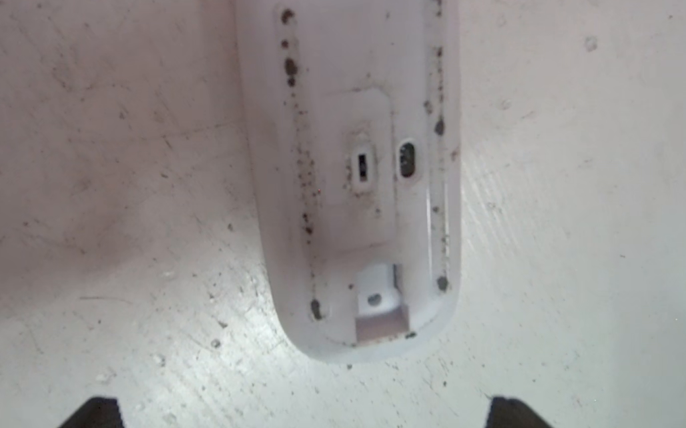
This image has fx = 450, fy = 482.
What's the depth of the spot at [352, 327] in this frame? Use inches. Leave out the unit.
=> 4.9
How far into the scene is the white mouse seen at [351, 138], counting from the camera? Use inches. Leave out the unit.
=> 4.1
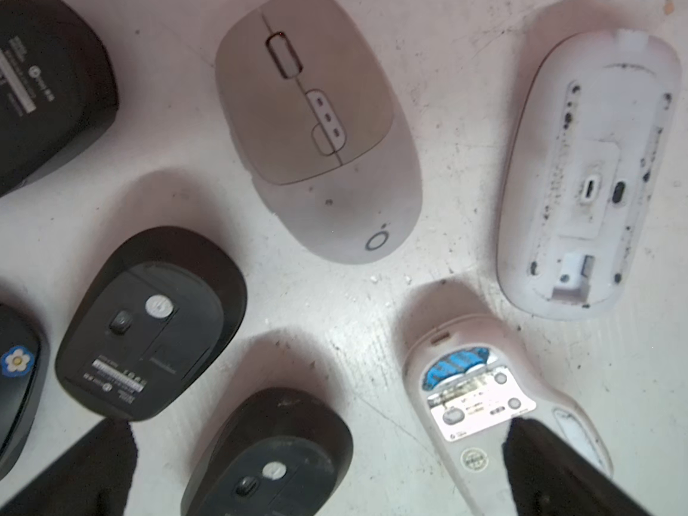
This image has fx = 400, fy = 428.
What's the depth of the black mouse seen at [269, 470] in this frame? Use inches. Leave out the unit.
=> 7.3
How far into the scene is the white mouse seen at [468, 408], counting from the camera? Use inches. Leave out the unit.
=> 7.4
